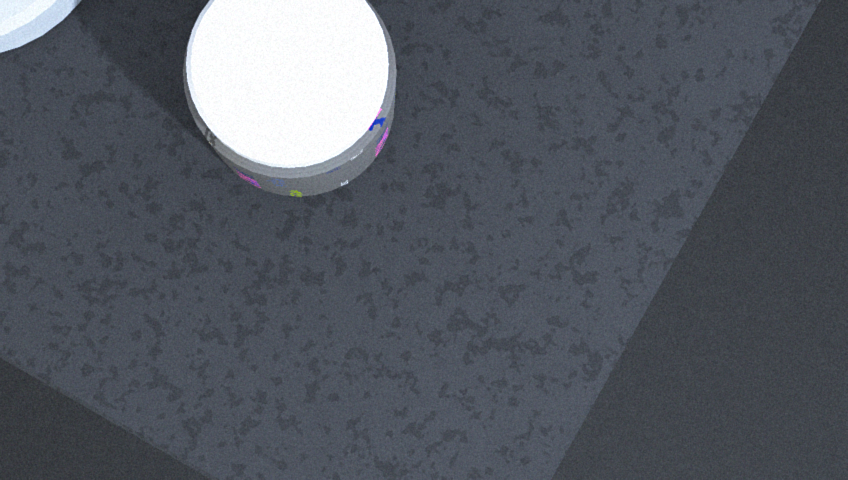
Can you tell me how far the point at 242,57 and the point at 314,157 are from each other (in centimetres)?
4.5

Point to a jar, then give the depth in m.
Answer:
[292, 89], 0.616 m

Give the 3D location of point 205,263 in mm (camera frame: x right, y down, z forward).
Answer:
(-91, 10, 706)

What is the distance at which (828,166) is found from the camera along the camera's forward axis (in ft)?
4.513

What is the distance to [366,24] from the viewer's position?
619 millimetres

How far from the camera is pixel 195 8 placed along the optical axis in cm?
71.3

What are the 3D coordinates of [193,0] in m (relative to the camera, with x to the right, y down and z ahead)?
(-0.097, -0.101, 0.713)

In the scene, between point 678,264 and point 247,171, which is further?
point 678,264

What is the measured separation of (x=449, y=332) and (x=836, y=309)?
73.5 centimetres

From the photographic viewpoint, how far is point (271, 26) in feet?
2.026

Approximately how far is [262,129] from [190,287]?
114 mm

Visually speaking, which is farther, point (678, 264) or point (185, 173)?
point (678, 264)

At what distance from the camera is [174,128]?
0.709 meters

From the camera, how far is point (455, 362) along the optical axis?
70.5cm

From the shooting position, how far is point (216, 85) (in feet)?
2.019

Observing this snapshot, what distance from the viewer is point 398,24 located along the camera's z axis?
715mm

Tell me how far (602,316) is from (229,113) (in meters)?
0.189

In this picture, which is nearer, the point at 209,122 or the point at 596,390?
the point at 209,122
